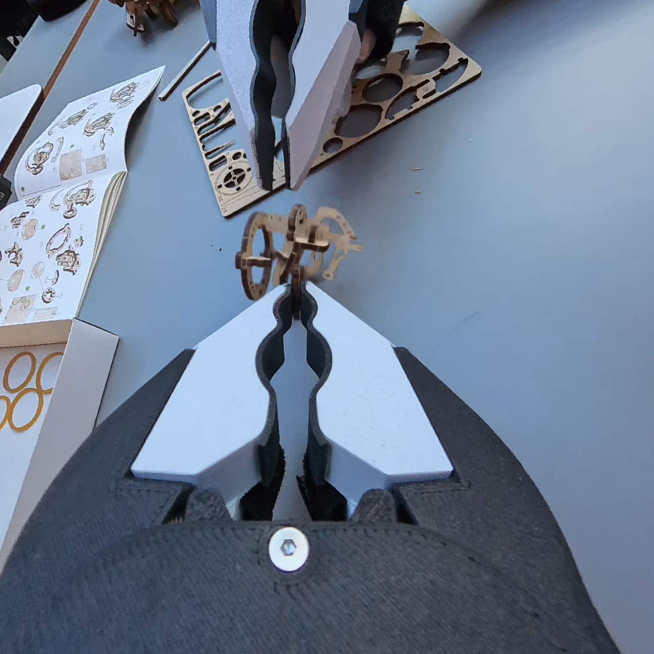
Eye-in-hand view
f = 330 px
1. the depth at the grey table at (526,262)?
15.7 centimetres
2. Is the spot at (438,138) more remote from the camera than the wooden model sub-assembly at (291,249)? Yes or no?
yes
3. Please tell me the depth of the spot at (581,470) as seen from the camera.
12.6 centimetres
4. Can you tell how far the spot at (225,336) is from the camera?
9.9 centimetres
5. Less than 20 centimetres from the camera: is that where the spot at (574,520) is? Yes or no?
yes
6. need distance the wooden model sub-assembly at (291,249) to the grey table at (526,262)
10.6 centimetres
